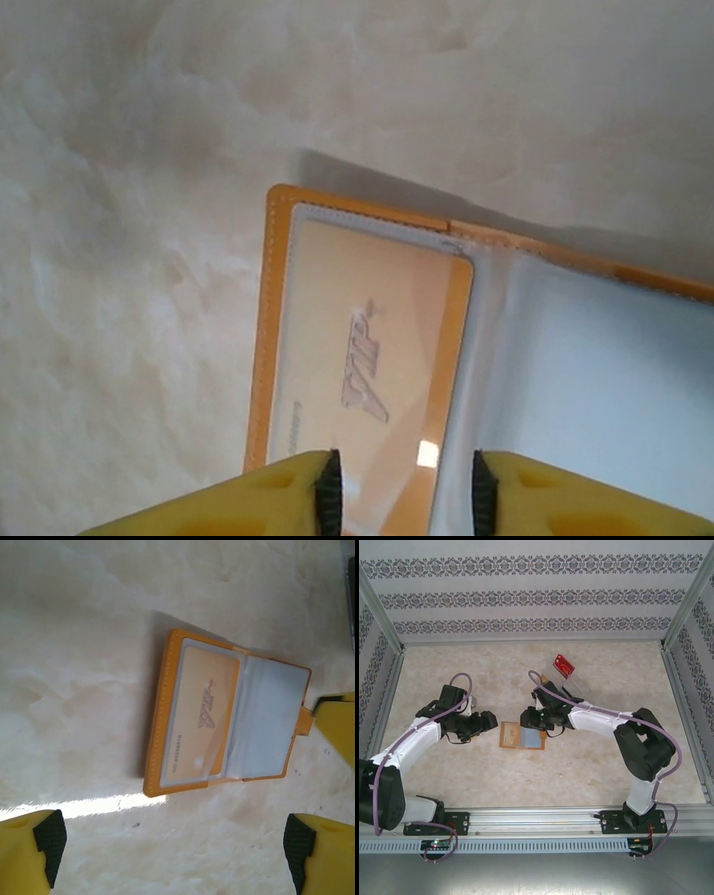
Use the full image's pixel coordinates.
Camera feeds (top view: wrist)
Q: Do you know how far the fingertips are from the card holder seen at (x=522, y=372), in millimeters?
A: Roughly 49 mm
